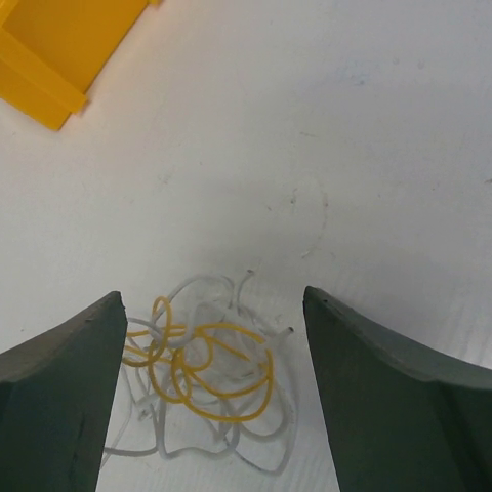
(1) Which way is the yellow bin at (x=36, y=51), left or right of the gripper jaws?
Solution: Left
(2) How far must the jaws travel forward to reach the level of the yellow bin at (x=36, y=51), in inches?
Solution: 6.0 inches
